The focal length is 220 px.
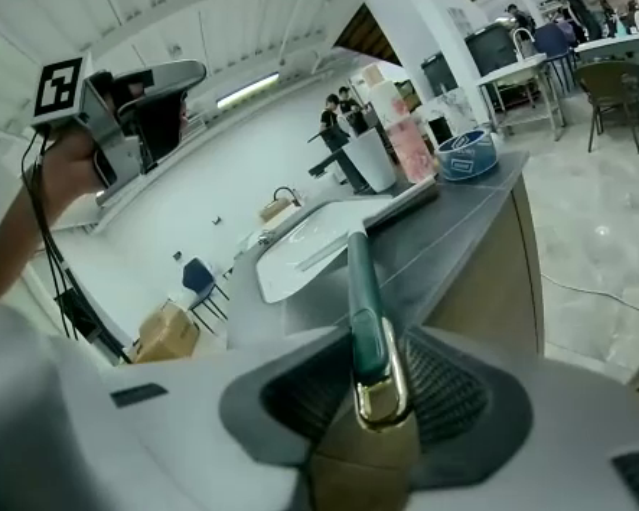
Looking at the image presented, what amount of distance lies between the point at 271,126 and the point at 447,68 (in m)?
3.88

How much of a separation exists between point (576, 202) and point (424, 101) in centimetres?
279.2

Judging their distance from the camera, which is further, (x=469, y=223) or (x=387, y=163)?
(x=387, y=163)

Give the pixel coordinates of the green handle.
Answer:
[361, 303]

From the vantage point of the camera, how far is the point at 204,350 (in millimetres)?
2684

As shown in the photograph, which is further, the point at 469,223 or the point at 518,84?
the point at 518,84

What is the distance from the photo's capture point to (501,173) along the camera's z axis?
0.693ft

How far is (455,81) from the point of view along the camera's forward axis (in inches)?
77.87

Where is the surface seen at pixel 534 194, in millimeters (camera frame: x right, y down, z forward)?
(1521, -395, 1041)

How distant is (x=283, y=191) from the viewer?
5057 millimetres

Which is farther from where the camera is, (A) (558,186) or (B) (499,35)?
(B) (499,35)

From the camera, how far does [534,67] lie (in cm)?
88.1

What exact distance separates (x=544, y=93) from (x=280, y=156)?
16.141ft

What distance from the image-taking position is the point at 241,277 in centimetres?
64.1

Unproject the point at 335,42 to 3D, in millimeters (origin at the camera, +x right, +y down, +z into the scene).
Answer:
(58, -4227, 3204)

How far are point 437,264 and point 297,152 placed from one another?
5.34 m

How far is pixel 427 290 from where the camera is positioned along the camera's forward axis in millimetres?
174

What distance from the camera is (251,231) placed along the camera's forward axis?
500.8cm
